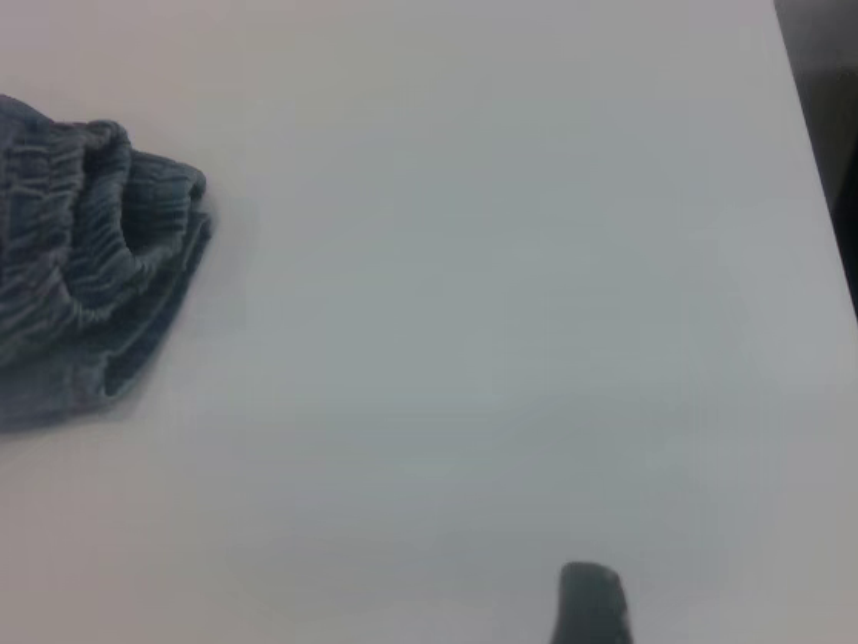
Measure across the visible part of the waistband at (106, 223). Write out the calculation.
Actual size ≈ 14.5 cm
Opposite edges: (106, 120), (106, 408)
Size in pixels = 408 − 120 = 288 px
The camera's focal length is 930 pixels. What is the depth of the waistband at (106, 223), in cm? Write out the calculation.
Distance = focal length × actual size / size in pixels = 930 × 14.5 / 288 = 46.8 cm
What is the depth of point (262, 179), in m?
0.547
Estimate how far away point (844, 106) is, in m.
0.916
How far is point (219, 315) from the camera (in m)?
0.493
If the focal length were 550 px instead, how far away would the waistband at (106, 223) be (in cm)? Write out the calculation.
Distance = focal length × actual size / size in pixels = 550 × 14.5 / 288 = 27.7 cm
